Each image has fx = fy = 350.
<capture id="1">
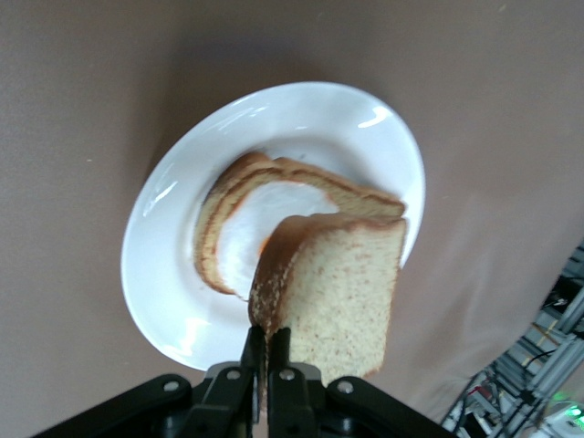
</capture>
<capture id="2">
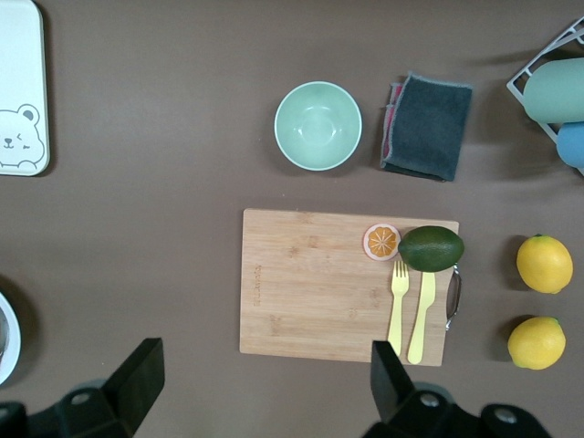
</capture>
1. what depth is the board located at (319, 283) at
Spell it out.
fifty-six centimetres
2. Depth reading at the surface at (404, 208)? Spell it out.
fifty-five centimetres
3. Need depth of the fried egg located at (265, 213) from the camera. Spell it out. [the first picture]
twenty-two centimetres
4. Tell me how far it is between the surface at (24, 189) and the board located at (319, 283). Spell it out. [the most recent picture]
fifty-one centimetres
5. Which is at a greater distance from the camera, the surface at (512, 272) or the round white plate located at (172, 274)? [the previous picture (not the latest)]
the surface at (512, 272)
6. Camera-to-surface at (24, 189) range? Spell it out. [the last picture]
fifty-seven centimetres
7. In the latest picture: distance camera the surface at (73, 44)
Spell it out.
fifty-four centimetres
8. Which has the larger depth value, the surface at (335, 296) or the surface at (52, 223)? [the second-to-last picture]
the surface at (52, 223)
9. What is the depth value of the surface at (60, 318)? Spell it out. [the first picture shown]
twenty-three centimetres
